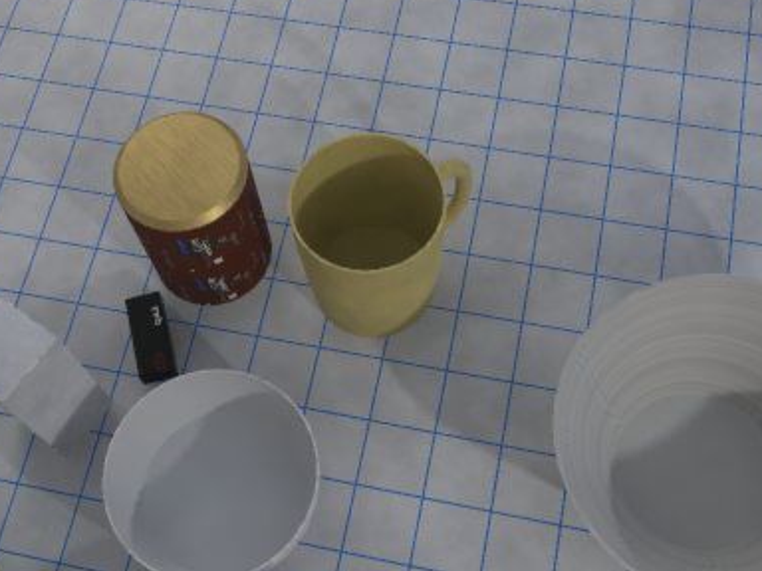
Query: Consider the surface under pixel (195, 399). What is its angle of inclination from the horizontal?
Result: Roughly 76°.
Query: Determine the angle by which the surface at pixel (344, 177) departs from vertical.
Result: Roughly 2°.
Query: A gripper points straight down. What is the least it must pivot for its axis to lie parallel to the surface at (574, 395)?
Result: Roughly 28°.
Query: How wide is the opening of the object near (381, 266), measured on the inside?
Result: Roughly 0.081 meters.
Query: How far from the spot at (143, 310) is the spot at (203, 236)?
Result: Roughly 0.095 meters.
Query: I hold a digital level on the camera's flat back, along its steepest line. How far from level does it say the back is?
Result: Roughly 24°.
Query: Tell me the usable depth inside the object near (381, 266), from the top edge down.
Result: Roughly 0.099 meters.
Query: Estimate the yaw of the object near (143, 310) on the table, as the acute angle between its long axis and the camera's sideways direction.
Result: Roughly 75°.
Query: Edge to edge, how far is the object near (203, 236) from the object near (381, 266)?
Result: Roughly 0.024 meters.
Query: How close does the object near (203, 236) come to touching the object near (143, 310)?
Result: Roughly 0.006 meters.
